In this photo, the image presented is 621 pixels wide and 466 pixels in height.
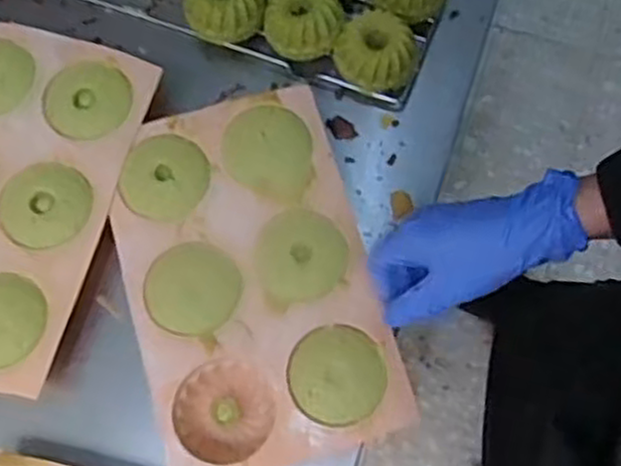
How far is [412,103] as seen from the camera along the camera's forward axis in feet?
2.118

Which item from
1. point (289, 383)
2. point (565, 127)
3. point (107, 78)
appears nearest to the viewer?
point (289, 383)

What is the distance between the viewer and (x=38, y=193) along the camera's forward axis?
0.592 metres

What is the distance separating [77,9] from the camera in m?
0.671

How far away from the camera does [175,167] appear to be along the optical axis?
59.2cm

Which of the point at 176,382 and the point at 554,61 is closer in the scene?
the point at 176,382

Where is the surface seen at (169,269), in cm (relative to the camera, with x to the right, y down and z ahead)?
(-10.3, 2.7, 57.4)

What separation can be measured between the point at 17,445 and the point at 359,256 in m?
0.281

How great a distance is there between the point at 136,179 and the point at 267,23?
0.165m

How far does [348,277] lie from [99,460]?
22.0 centimetres

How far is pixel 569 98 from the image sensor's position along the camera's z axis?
4.735ft

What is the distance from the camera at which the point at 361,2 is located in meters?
0.659

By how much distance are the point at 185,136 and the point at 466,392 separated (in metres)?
0.848

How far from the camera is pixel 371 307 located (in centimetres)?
56.3

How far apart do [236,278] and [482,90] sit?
3.317 ft

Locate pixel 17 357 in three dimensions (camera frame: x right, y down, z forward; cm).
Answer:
(-20.5, 8.7, 55.7)

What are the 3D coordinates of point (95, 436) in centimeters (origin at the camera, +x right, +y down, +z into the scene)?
(-15.5, 14.7, 57.5)

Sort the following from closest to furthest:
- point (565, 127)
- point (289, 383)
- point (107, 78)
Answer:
point (289, 383) → point (107, 78) → point (565, 127)

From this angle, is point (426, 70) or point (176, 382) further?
point (426, 70)

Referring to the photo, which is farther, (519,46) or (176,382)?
(519,46)

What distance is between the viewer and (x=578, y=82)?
4.784 feet

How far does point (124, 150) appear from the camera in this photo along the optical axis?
0.606m

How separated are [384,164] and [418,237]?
0.485 feet
